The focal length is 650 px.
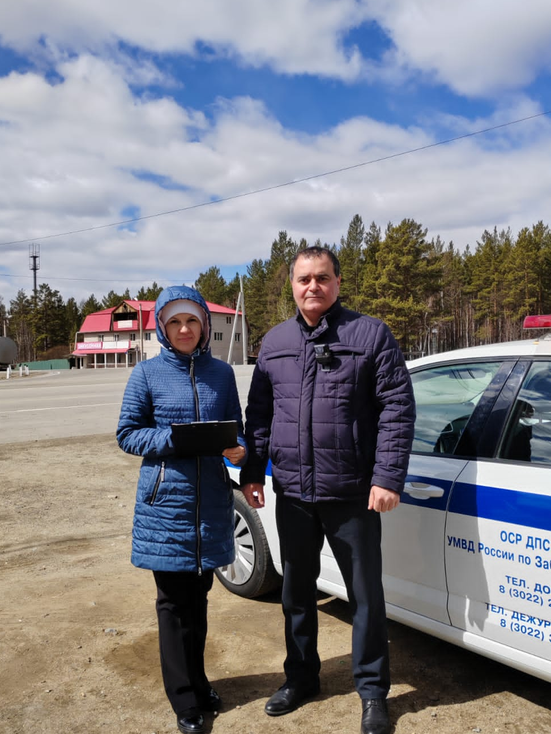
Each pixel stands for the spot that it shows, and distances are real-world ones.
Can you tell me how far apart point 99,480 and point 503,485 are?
654cm

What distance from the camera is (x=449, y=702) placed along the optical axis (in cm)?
293

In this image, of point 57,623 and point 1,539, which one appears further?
point 1,539

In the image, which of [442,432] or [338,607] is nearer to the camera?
[442,432]

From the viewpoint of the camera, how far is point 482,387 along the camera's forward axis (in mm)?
3092

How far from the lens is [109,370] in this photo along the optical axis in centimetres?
4845

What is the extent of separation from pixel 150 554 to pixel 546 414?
1820 millimetres

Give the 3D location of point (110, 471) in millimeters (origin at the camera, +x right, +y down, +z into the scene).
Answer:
(-2235, 1417, 8810)

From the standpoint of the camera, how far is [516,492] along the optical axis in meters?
2.59

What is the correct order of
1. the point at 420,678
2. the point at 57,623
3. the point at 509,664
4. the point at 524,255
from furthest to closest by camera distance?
the point at 524,255
the point at 57,623
the point at 420,678
the point at 509,664

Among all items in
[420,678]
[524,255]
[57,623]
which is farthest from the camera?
[524,255]

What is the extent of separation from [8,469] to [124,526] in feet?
11.0

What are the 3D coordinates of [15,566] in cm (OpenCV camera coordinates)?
(-203, 156, 505)

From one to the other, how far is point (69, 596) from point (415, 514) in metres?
2.62

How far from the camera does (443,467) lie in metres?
2.93

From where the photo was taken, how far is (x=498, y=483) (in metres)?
2.66

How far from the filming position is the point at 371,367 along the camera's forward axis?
2691 mm

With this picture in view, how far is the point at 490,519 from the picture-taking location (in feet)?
8.65

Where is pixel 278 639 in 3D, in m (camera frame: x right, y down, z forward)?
(0.02, 1.56, 3.65)

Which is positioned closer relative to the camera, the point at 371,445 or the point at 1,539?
the point at 371,445

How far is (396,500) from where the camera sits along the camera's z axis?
8.58ft

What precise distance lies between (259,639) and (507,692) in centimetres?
136

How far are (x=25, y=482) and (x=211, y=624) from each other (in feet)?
16.5
